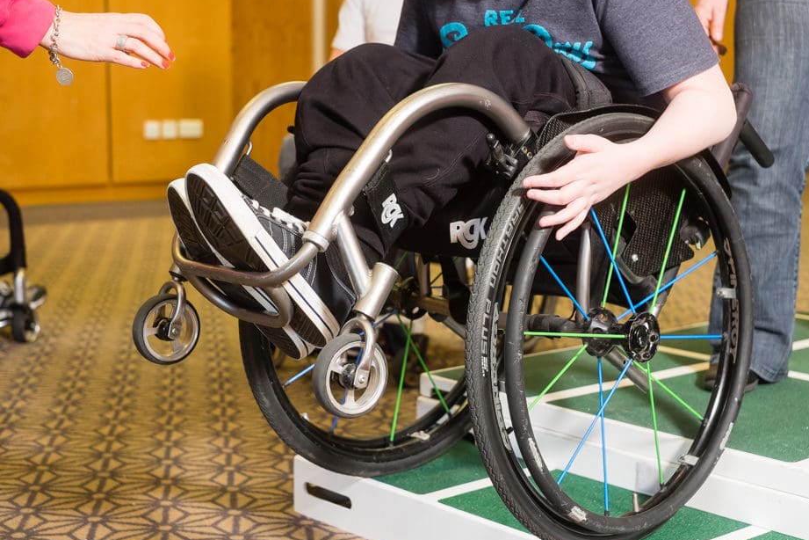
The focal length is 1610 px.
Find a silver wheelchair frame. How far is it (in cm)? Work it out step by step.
Location: (334, 207)
Edge pixels: (188, 350), (472, 85)
Apparent span = sqrt((472 - 188)^2 + (350 - 85)^2) = 388 px
Actual span ≈ 45.5 cm
Depth = focal length * actual span / apparent span = 1610 * 45.5 / 388 = 188.8 cm
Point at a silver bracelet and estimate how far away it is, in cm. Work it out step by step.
Location: (54, 52)
Edge pixels: (57, 5), (64, 86)
Apparent span = sqrt((64 - 57)^2 + (86 - 5)^2) = 81 px
Actual span ≈ 10.0 cm
Depth = focal length * actual span / apparent span = 1610 * 10.0 / 81 = 198.8 cm
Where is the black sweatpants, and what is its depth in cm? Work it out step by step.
Location: (428, 139)
Edge pixels: (293, 182), (563, 58)
Apparent span = sqrt((563 - 293)^2 + (182 - 58)^2) = 297 px
Actual span ≈ 36.9 cm
Depth = focal length * actual span / apparent span = 1610 * 36.9 / 297 = 200.0 cm
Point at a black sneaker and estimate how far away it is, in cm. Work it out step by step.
Location: (270, 251)
Edge pixels: (187, 172), (343, 320)
Apparent span = sqrt((343 - 187)^2 + (320 - 172)^2) = 215 px
Actual span ≈ 24.9 cm
Depth = focal length * actual span / apparent span = 1610 * 24.9 / 215 = 186.5 cm
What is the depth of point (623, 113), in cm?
207.2
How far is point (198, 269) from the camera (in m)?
1.925
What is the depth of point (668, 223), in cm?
227.6
